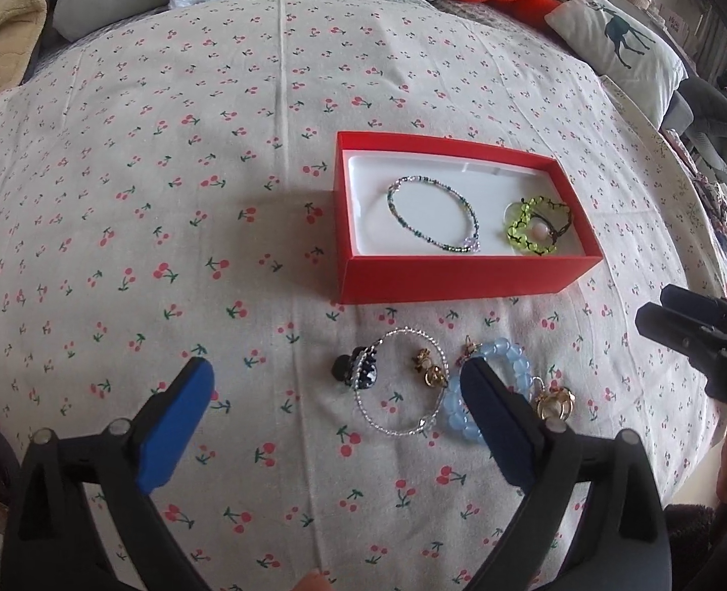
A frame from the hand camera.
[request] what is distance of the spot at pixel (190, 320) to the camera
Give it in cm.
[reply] I'd say 16.0 centimetres.
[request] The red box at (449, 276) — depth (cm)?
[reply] The depth is 16.6 centimetres.
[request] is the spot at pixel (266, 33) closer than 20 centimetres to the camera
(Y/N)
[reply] N
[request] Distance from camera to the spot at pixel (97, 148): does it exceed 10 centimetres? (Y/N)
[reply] Y
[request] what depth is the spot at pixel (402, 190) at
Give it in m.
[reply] Around 0.184 metres.
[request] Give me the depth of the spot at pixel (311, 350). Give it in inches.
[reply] 6.8 inches, roughly.
